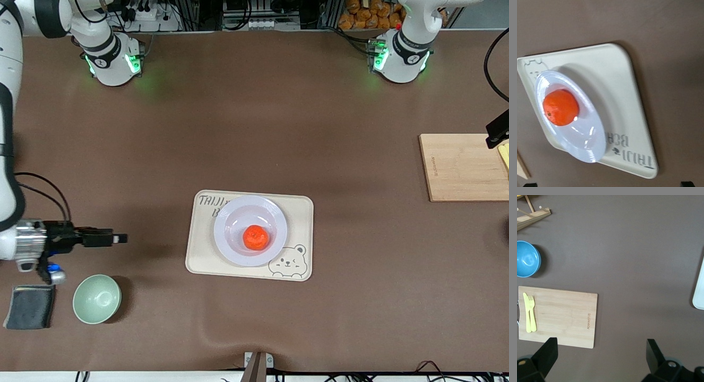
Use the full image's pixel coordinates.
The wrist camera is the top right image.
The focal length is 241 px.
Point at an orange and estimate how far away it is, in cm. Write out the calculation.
Location: (560, 107)
Endpoints: (553, 91), (569, 124)
Apparent size = sqrt((569 - 553)^2 + (124 - 91)^2) = 37 px
Real size ≈ 7.7 cm
Depth = focal length * real size / apparent size = 241 * 7.7 / 37 = 50.2 cm
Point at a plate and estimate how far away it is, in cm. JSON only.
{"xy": [588, 142], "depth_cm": 55.1}
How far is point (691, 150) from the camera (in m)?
0.377
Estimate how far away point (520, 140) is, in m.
0.899
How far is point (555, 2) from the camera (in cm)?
43.2
